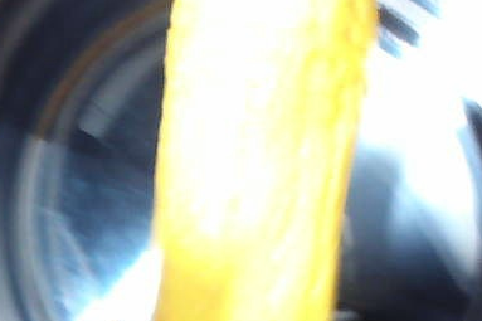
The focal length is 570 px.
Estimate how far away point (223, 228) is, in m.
0.108
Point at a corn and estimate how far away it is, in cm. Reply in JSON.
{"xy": [257, 186], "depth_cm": 10.8}
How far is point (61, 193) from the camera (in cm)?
17.9
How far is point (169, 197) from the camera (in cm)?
11.0
